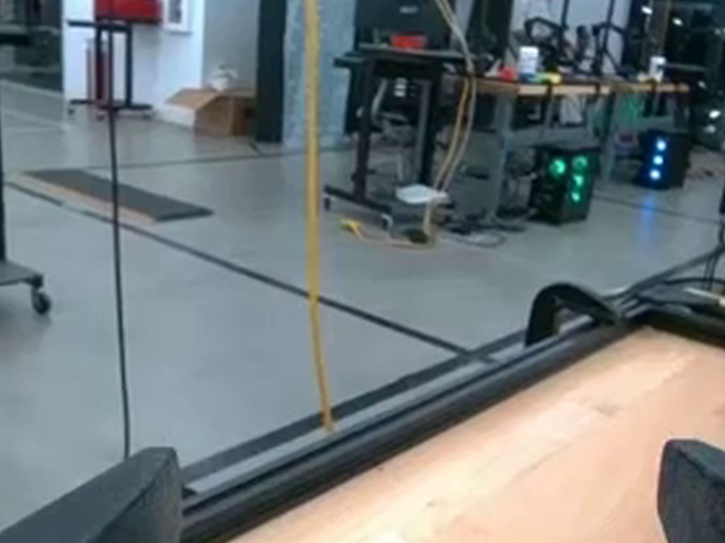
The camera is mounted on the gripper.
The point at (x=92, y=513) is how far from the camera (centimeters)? It's 8.1 cm away.
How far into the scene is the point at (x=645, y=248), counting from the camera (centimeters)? About 372.3 cm.
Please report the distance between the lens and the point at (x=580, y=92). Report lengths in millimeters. I'd say 3878 mm.
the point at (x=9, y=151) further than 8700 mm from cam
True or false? false
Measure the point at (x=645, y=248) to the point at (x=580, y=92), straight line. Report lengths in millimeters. ~765 mm
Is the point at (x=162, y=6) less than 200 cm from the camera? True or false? false
